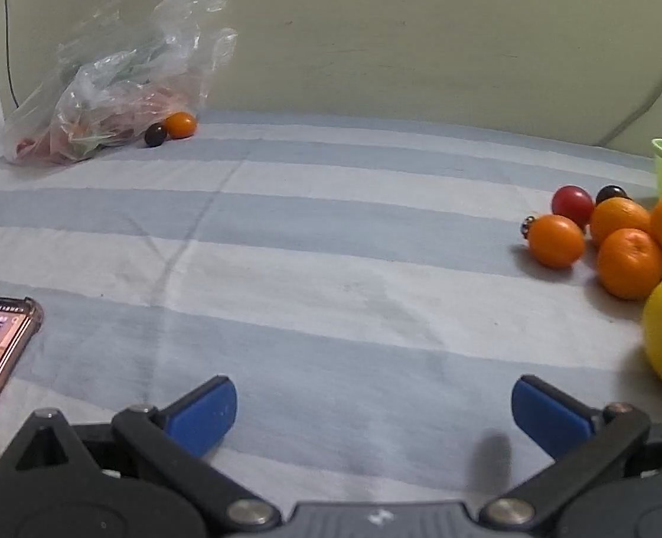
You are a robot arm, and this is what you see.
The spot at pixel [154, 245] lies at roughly 242 millimeters from the camera.
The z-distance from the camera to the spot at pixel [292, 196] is 287 millimeters.
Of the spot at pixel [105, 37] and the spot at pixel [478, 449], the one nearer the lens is the spot at pixel [478, 449].
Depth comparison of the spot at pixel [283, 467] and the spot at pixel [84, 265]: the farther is the spot at pixel [84, 265].
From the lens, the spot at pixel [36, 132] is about 357 millimeters away.
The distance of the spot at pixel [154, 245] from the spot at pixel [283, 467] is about 160 millimeters.
